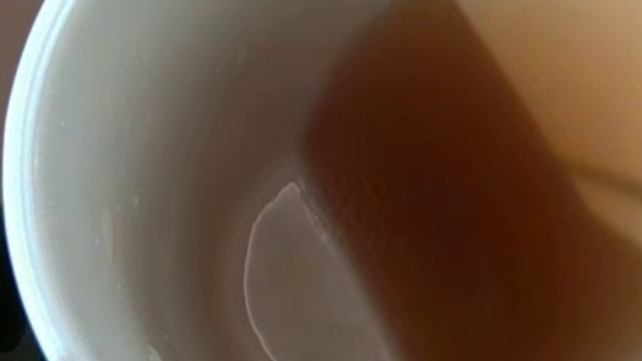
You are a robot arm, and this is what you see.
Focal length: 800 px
**What's the distance from my viewpoint to the spot at (384, 49)? Answer in cm.**
13.7 cm

**Distance of the small smooth white cup at (213, 197) from the lens? Answer in cm.**
14.0 cm

**please estimate depth for the spot at (283, 103)
Answer in cm.**
14.2 cm

**Quick one: depth of the spot at (283, 204)? Answer in cm.**
15.3 cm

**Need depth of the spot at (348, 92) from the camera. Answer in cm.**
14.4 cm

**How far is it from the spot at (404, 198) over to the small smooth white cup at (213, 197)? Answer in cm.**
3.5 cm

**What distance separates the spot at (235, 267) from the spot at (384, 49)? Answer in cm.**
4.8 cm

**The spot at (255, 343) closer than 30 cm to the lens? True or false?**
True

